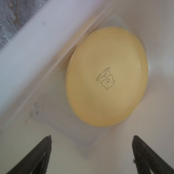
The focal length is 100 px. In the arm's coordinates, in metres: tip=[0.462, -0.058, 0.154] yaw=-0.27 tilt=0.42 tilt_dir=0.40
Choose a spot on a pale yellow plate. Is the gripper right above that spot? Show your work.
Pale yellow plate: pixel (106, 76)
Spot straight below the gripper: (73, 102)
Offset right in the image ≈ 0.082 m
Offset up in the image ≈ 0.039 m
Image right, in the arm's axes = (cos(yaw), sin(yaw)) = (cos(-0.27), sin(-0.27)) = (0.964, -0.267)
Image up, in the arm's axes = (-sin(yaw), cos(yaw)) = (0.267, 0.964)
Move = offset right × image right + offset up × image up = 0.082 × (0.964, -0.267) + 0.039 × (0.267, 0.964) = (0.089, 0.016) m
New position = tip + move = (0.462, -0.058) + (0.089, 0.016) = (0.551, -0.042) m
Length of the move = √(0.089² + 0.016²) = 0.090 m
Lined up (within 0.02 m)? 0.090 ≥ 0.02, so no
